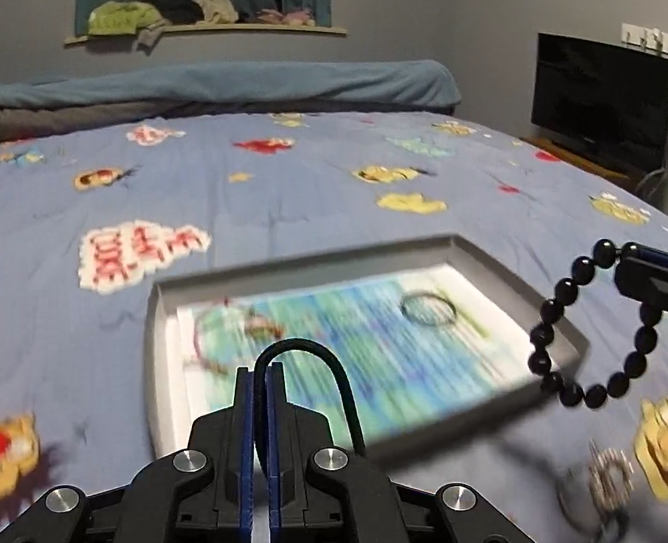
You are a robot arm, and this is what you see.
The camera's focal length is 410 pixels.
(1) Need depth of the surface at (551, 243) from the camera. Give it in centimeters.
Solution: 49.4
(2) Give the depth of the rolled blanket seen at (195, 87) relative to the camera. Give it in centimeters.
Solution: 107.6
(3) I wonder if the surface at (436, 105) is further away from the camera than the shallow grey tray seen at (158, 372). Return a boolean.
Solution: True
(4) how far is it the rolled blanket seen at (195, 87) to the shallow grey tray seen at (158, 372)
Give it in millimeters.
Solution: 1066
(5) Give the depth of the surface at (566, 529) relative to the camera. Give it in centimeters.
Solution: 18.4
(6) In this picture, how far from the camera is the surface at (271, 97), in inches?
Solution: 45.6
